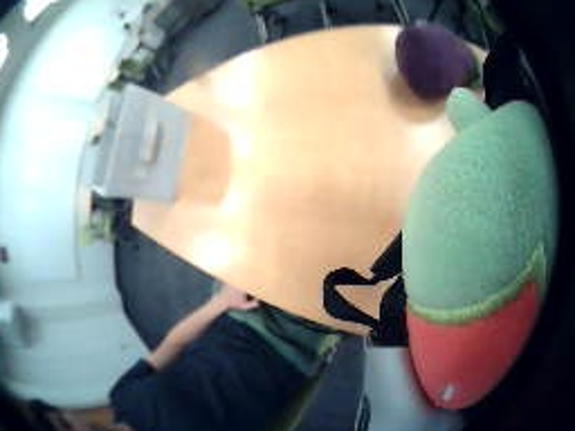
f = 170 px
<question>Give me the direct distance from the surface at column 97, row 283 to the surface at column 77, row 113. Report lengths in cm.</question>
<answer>283.4 cm</answer>
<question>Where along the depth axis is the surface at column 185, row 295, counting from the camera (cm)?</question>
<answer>133.1 cm</answer>
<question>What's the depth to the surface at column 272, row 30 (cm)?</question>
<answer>99.4 cm</answer>
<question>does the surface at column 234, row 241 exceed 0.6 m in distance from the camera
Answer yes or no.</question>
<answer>no</answer>
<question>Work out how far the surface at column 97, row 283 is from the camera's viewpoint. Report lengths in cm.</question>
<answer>164.1 cm</answer>
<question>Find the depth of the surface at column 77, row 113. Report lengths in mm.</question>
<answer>925 mm</answer>
